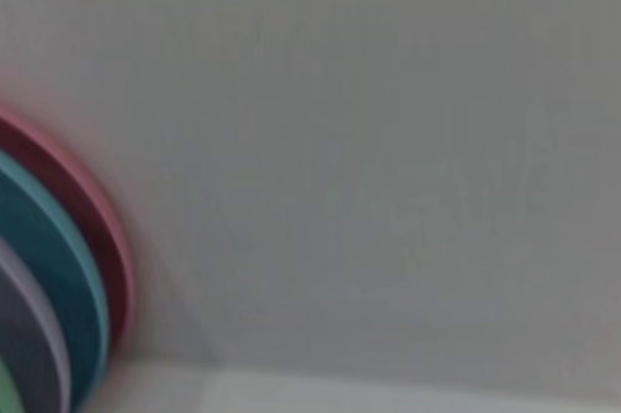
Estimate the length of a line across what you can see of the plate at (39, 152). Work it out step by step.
Actual span ≈ 11.8 cm
Edge pixels: (22, 116), (134, 317)
Span in pixels = sqrt((134 - 22)^2 + (317 - 116)^2) = 230 px
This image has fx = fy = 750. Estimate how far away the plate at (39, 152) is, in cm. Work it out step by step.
Distance from the camera = focal length * actual span / span in pixels = 750 * 11.8 / 230 = 38.5 cm
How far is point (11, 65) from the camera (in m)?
0.343
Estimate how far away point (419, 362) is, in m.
0.408
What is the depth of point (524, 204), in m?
0.332
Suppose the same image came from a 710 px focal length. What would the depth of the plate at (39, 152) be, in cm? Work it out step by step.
Distance from the camera = focal length * actual span / span in pixels = 710 * 11.8 / 230 = 36.4 cm
